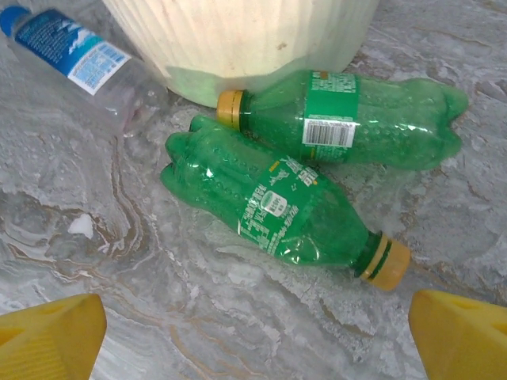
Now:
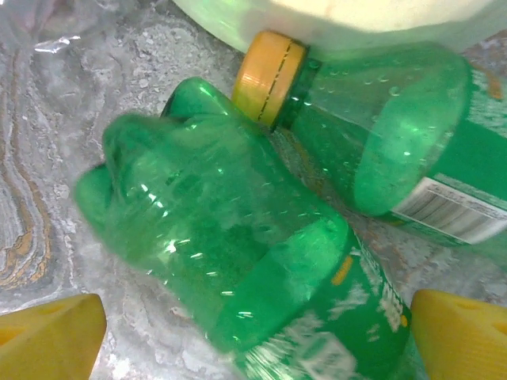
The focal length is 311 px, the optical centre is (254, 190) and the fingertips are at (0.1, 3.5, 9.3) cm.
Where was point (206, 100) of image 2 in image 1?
[203, 121]
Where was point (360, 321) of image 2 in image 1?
[286, 183]
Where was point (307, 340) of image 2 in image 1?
[262, 196]
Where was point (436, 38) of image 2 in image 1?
[299, 67]
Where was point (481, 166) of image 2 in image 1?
[326, 105]
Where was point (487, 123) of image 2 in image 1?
[321, 88]
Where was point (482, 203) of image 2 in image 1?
[336, 121]
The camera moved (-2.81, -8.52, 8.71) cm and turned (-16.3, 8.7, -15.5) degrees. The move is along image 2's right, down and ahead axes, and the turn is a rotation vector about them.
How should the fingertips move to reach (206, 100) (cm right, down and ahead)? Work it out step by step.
Match in image 1: (203, 121)
Lens distortion: small
Corrected for the turn = (203, 121) rotated by (16.3, -8.7, 15.5) degrees = (181, -5)
Disparity in y = -5 - 100 = -105 px
Pixels from centre = -5 - 190 = -195 px
Depth = (focal length · move down - pixels from centre · move ahead) / disparity = (311 · (-8.52) - (-195) · 8.71) / (-105) = (-2649.72 - (-1698.45)) / (-105) = -951.27 / (-105) = 9.1 cm
Right of the camera = (x - centre x) · depth / focal length = (206 - 254) · 9.1 / 311 = -1.4 cm
Down from the camera = (y - centre y) · depth / focal length = (100 - 190) · 9.1 / 311 = -2.6 cm
Offset = (right, down, depth) - fingertips = (-1.4, -2.6, 9.1) - (0.1, 3.5, 9.3) = (-1.5, -6.1, -0.2) cm
If I closed now, would that point be between the fingertips? no
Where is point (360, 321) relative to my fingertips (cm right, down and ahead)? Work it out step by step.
Match in image 1: (286, 183)
Lens distortion: small
Corrected for the turn = (286, 183) rotated by (16.3, -8.7, 15.5) degrees = (252, 95)
Disparity in y = 95 - 321 = -226 px
Pixels from centre = 95 - 190 = -95 px
Depth = (focal length · move down - pixels from centre · move ahead) / disparity = (311 · (-8.52) - (-95) · 8.71) / (-226) = (-2649.72 - (-827.45)) / (-226) = -1822.27 / (-226) = 8.1 cm
Right of the camera = (x - centre x) · depth / focal length = (360 - 254) · 8.1 / 311 = 2.8 cm
Down from the camera = (y - centre y) · depth / focal length = (321 - 190) · 8.1 / 311 = 3.4 cm
Offset = (right, down, depth) - fingertips = (2.8, 3.4, 8.1) - (0.1, 3.5, 9.3) = (2.7, -0.1, -1.2) cm
If I closed now, would that point be between the fingertips? maybe
